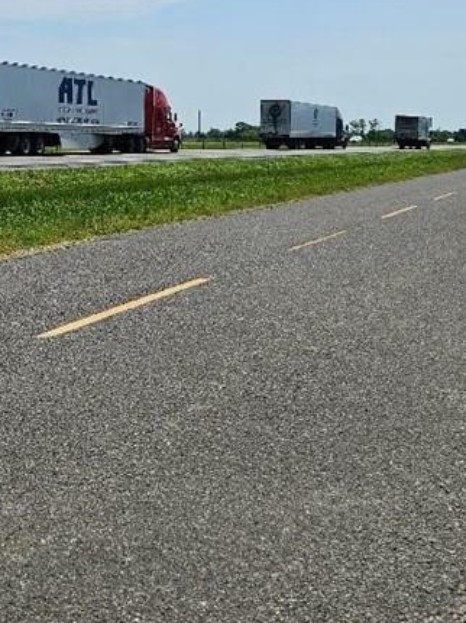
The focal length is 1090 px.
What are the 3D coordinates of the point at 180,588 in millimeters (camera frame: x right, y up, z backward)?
(-215, -1066, -4445)

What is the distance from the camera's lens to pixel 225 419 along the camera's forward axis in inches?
274

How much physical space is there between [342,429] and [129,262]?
298 inches

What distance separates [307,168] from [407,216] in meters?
26.2

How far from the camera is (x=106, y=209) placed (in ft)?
77.2

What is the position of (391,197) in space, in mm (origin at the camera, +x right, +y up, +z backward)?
(4119, 2993, -28854)

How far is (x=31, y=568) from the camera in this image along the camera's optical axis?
455 cm

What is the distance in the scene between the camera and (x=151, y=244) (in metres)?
16.4

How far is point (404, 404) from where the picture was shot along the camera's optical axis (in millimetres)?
7521

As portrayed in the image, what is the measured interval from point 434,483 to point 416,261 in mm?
9330

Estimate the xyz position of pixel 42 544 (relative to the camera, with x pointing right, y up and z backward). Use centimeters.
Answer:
(-82, -99, -482)

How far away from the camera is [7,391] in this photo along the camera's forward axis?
7359mm

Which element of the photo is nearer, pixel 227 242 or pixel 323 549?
pixel 323 549

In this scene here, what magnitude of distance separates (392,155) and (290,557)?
74.3 meters

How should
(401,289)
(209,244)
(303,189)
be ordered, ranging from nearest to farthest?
(401,289) < (209,244) < (303,189)

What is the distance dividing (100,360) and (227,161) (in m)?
45.3

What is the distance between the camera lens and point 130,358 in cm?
849

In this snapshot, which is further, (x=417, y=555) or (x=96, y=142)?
(x=96, y=142)

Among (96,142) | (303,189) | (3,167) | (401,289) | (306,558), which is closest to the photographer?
(306,558)

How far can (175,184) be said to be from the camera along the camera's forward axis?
1310 inches

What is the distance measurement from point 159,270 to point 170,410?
6.36 meters

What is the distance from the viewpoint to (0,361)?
8244mm

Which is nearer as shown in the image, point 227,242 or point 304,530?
point 304,530
